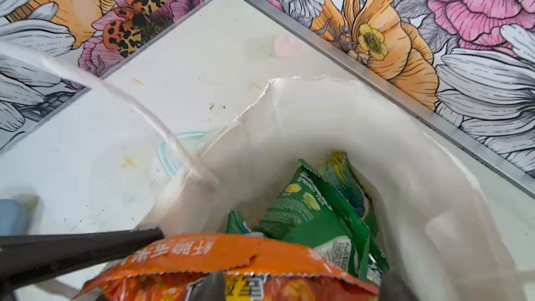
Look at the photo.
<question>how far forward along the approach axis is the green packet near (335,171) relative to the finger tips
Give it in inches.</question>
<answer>6.1 inches</answer>
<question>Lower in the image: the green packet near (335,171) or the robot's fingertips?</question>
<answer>the robot's fingertips</answer>
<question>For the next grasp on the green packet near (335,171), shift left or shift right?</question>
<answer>right</answer>
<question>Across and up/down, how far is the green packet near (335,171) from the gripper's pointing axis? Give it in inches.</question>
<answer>right 1.3 inches, then down 2.9 inches</answer>
